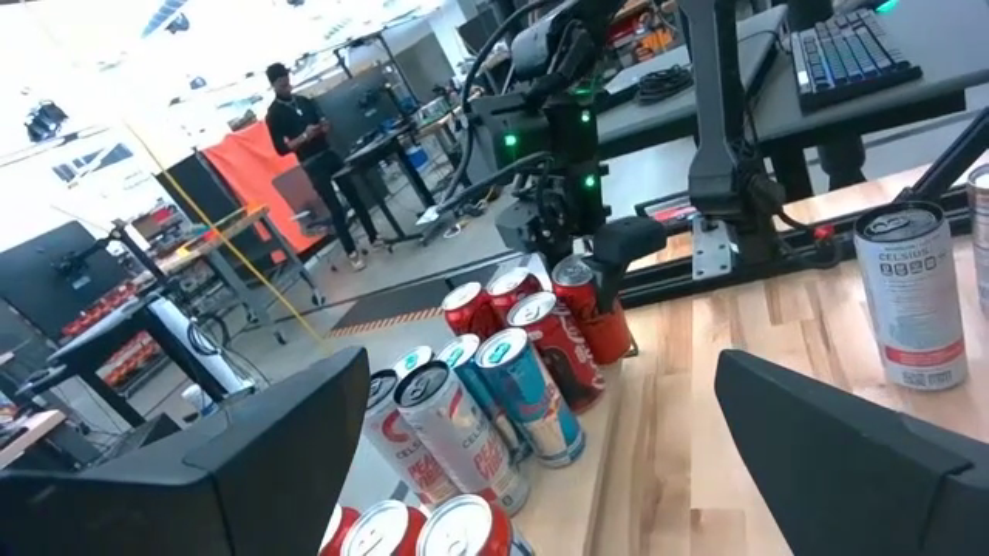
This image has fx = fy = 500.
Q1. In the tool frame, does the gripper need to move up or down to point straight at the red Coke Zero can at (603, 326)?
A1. Down.

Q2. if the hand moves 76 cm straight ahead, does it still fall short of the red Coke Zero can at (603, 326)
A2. No.

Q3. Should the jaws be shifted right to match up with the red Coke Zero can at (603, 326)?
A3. Yes.

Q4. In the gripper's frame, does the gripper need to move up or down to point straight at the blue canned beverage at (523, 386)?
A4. Down.

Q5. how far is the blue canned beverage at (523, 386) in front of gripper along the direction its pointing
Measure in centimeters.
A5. 28.6 cm.

